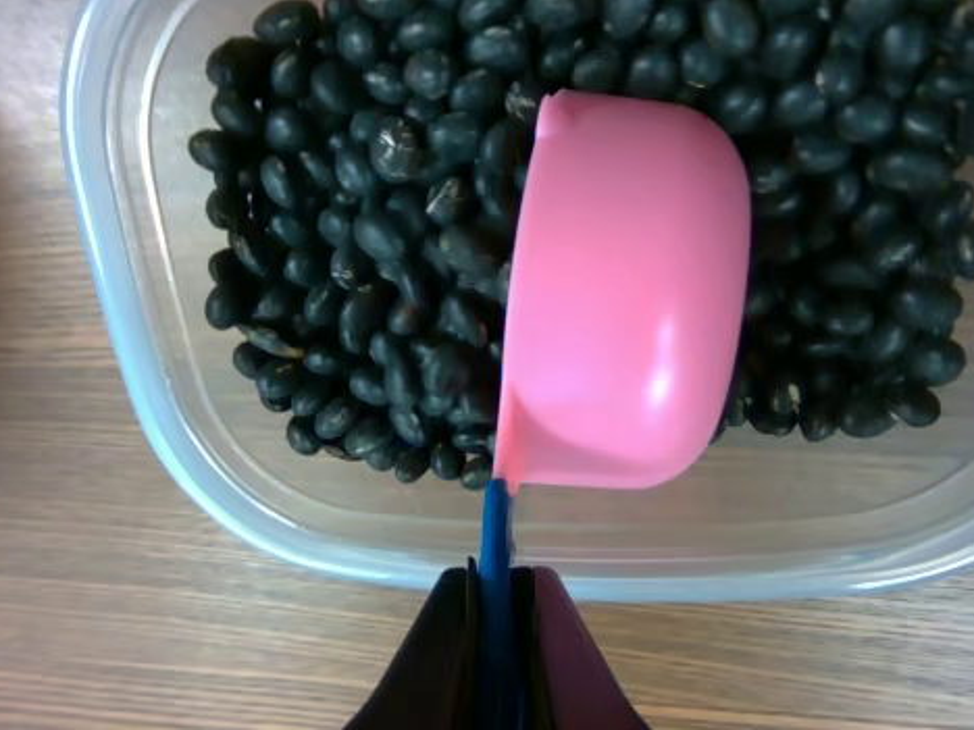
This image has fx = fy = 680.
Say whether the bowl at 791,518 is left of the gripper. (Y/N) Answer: N
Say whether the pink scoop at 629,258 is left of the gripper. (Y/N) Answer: N
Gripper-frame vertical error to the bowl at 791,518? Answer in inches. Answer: down 1.9in
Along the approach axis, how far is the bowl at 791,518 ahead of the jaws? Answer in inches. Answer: 3.1in
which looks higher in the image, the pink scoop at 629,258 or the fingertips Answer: the pink scoop at 629,258
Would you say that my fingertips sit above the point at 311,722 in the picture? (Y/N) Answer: Y
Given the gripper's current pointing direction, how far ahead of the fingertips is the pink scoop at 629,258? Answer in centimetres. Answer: 2.5cm
